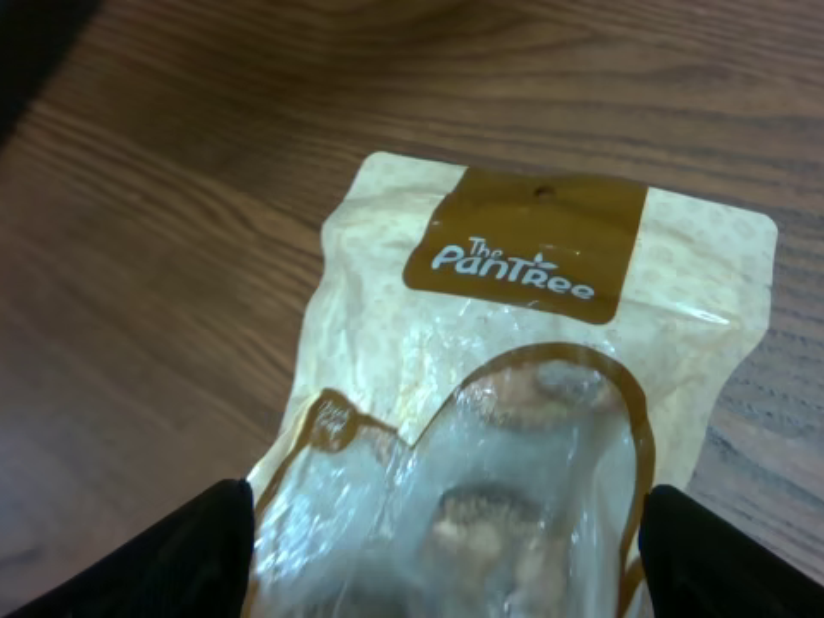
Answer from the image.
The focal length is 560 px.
How far from the tips of my gripper is the snack bag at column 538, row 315 (millimetres)?
Answer:
84 mm
